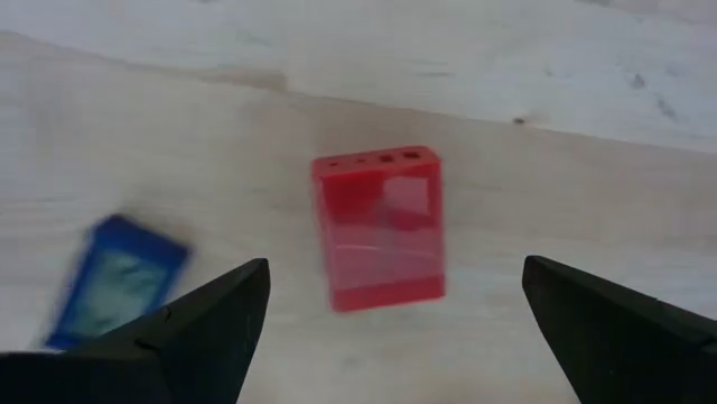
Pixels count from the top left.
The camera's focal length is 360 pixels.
[request] Compute the depth of the point at (471,149) in camera coordinates. Measure in centimeters. Roughly is fine.
[reply] Approximately 15 cm
[request] From the camera's point of view, is the point at (285,267) more than 30 cm away? Answer yes or no.
[reply] No
[request] Give me the range from the camera to the red block at (381,229). Measure in centimeters. Roughly is fine.
[reply] Approximately 13 cm
[request] Please determine how far apart the point at (281,277) and the red block at (381,229) are. Measure in centimeters. Roughly is fine.
[reply] Approximately 6 cm
[request] Give the depth of the point at (281,277) relative to the camera. Measure in centimeters. Roughly is fine.
[reply] Approximately 16 cm
